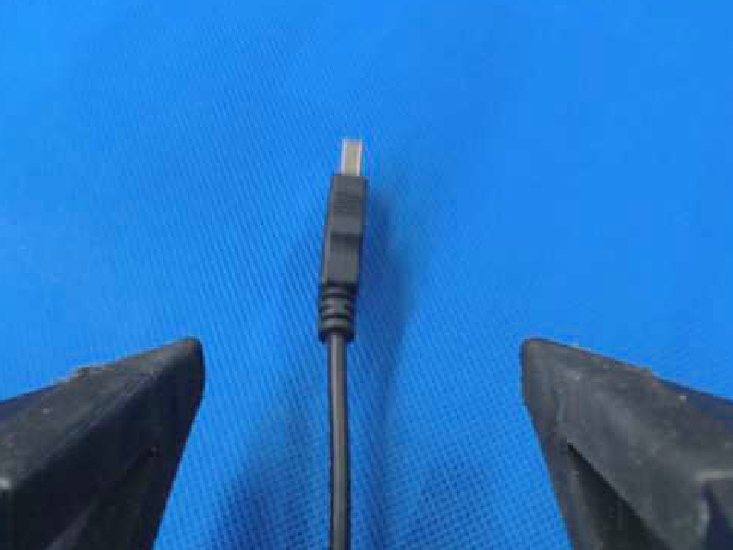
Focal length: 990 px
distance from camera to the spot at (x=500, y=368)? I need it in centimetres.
It's about 19.1 centimetres away.
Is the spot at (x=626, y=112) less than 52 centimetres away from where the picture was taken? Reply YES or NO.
YES
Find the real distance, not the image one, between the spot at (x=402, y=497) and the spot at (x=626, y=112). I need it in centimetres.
My estimate is 11.0 centimetres.
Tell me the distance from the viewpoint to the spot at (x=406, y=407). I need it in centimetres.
Maybe 18.5 centimetres.
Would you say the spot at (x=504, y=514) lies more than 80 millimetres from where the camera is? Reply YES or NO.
YES
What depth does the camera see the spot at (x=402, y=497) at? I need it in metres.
0.175 metres, roughly.
